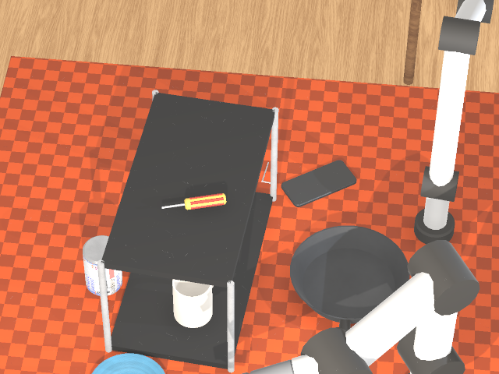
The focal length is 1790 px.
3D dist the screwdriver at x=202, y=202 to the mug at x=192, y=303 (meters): 0.22
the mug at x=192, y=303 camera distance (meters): 3.45
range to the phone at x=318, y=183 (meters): 3.77
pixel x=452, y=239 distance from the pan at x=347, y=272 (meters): 0.24
